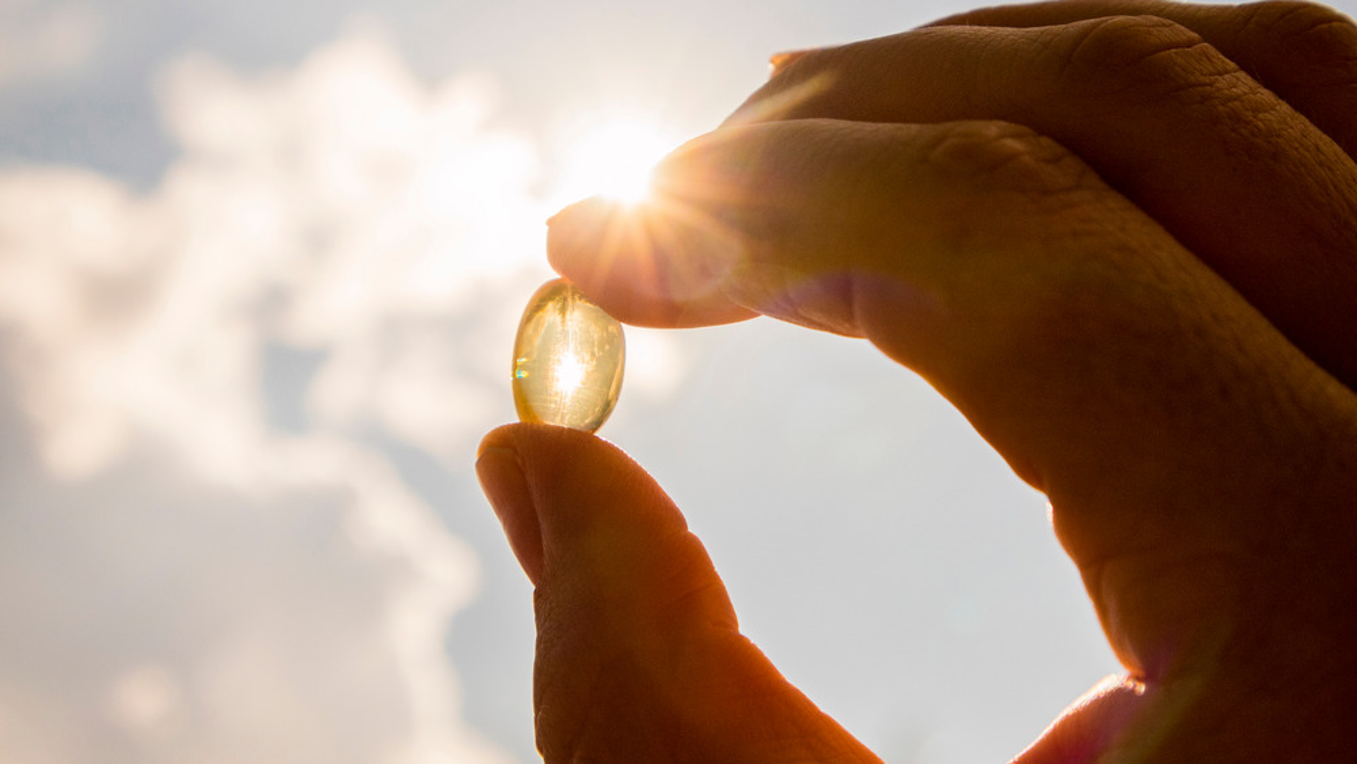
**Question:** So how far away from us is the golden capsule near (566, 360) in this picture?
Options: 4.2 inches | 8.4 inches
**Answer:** 4.2 inches

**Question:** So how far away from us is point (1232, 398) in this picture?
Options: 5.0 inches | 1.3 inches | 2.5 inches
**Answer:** 2.5 inches

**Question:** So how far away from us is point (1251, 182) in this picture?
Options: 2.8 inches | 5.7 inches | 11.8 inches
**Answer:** 2.8 inches

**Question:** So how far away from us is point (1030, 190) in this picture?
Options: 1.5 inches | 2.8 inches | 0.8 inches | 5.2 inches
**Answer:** 2.8 inches

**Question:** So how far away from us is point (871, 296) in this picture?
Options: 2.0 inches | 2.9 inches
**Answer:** 2.9 inches

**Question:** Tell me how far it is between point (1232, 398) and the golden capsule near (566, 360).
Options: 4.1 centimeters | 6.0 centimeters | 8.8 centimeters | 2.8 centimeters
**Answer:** 6.0 centimeters

